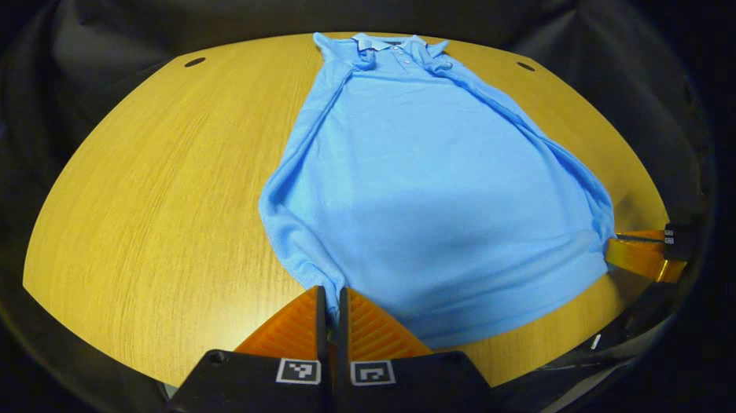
**The shirt at x=432, y=196 — depth?**
~7.6 inches

**Measure the straight-line distance from the surface at x=495, y=45 to the surface at x=419, y=286.**
~30.6 inches

**Tell me whether the surface at x=307, y=133 is closer to the camera than the surface at x=419, y=286.**
no

**Tell me the distance from the viewpoint to the surface at x=394, y=324.**
~4.1 inches

**Compared to the surface at x=490, y=347, how much farther from the lens is the surface at x=134, y=130?**
~4.1 inches

**Is the surface at x=495, y=45 set back farther from the camera than the surface at x=312, y=5?**
yes

**what's the real distance the shirt at x=432, y=196 to the surface at x=312, y=5**
~23.0 inches

